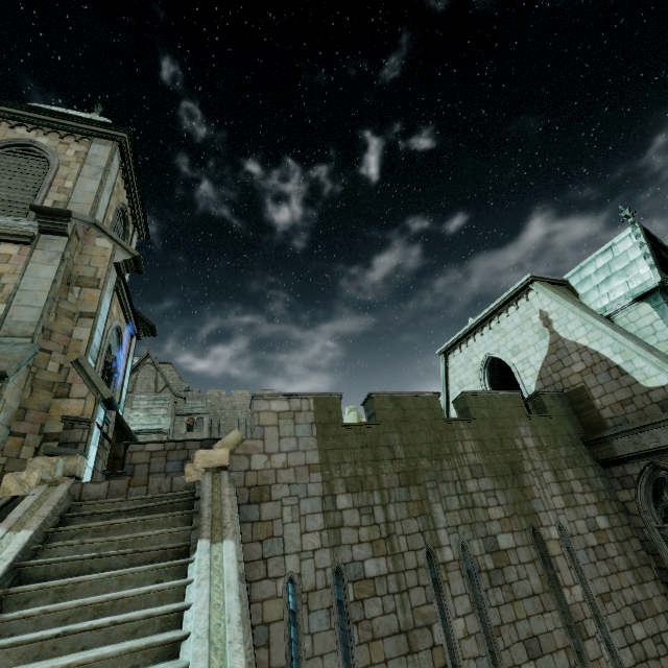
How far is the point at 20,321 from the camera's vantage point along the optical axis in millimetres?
7941

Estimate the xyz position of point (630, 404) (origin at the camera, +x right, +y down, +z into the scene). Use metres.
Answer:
(8.87, 2.10, 9.98)

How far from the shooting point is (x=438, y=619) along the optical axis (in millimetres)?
6984

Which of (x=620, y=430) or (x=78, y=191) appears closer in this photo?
(x=620, y=430)

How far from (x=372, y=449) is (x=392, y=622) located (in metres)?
3.38

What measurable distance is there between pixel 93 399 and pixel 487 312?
14747mm

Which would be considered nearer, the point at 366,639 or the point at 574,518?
the point at 366,639

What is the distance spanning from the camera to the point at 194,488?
682 centimetres

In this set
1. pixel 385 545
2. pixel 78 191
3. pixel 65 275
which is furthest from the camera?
pixel 78 191

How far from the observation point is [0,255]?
8641mm

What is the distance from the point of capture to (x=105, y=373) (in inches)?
426

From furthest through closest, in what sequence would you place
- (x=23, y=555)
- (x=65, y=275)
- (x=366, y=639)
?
(x=65, y=275) → (x=366, y=639) → (x=23, y=555)

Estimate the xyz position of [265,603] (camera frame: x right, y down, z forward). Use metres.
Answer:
(-1.28, 5.03, 6.23)

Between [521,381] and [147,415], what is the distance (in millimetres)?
35608

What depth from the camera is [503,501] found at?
350 inches

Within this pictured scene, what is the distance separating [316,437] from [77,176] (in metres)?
12.1

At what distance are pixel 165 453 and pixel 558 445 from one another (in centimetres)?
1216

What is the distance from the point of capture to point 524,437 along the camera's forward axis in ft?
33.6

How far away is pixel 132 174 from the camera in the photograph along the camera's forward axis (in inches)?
567

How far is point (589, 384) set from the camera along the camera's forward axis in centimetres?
1110

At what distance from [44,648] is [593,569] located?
37.6ft

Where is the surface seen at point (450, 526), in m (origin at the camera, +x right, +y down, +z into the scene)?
(2.82, 4.66, 8.09)

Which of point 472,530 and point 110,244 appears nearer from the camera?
point 472,530
